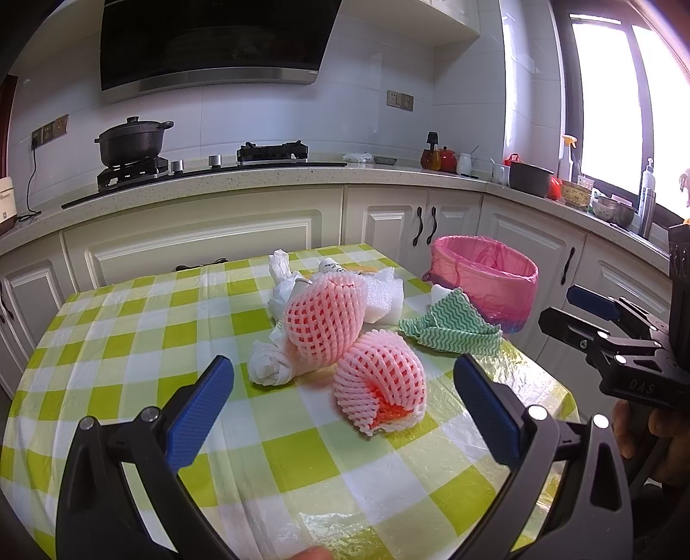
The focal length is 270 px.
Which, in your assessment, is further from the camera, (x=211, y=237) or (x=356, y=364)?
(x=211, y=237)

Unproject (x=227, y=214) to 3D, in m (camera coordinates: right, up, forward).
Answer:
(-0.262, 0.155, 0.546)

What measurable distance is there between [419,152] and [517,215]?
0.78 m

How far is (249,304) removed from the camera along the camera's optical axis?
42.1 cm

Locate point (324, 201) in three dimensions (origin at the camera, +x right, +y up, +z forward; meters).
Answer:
(-0.047, 0.204, 0.642)

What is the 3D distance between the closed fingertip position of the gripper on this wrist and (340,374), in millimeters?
125

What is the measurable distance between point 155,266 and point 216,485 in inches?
20.66

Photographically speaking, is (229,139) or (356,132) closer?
(229,139)

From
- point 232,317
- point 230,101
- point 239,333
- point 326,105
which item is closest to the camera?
point 239,333

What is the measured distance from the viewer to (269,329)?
14.42 inches

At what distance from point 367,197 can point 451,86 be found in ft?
3.46

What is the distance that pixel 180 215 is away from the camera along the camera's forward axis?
19.39 inches

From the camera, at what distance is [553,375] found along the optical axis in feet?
2.32

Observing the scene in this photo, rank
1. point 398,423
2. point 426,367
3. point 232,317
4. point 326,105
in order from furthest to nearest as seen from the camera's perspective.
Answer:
point 326,105
point 232,317
point 426,367
point 398,423

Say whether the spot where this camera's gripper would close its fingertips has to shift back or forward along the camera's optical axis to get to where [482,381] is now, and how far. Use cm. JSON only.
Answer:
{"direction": "back", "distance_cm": 4.3}

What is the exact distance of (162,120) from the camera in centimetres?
74.0

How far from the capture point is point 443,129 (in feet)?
3.99

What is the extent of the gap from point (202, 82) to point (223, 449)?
45.23 inches

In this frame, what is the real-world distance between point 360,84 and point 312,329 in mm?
1292

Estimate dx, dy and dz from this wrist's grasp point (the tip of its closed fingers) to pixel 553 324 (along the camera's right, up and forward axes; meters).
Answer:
(0.137, 0.008, 0.003)

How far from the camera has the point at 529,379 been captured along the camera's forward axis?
28.1 cm

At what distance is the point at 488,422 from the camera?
0.253 ft

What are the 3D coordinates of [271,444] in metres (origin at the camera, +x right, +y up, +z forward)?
(-0.068, -0.152, 0.210)

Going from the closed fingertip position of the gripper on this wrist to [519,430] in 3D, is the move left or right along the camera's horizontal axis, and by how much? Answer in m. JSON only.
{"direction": "right", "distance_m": 0.056}

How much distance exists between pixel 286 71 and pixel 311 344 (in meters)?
1.08

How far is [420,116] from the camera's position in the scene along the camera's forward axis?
123.9 cm
